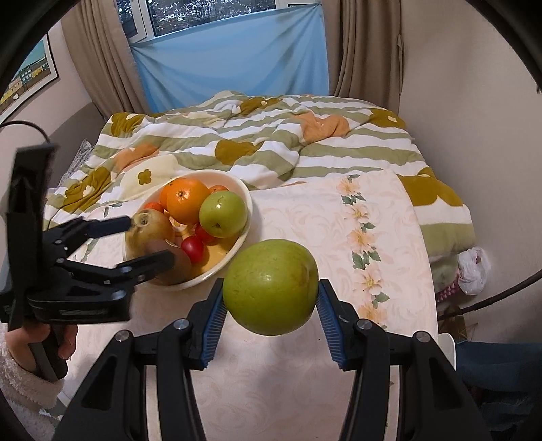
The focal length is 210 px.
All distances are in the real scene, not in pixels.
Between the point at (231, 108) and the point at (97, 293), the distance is 107.3 cm.
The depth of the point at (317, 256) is 24.4 cm.
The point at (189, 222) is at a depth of 24.4 cm.
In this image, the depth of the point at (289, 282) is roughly 8.8 cm.
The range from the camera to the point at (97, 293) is 9.1 cm.
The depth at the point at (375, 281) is 21.5 cm.
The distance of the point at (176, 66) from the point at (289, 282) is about 163.6 cm.
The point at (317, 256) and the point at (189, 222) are 16.1 cm apart.
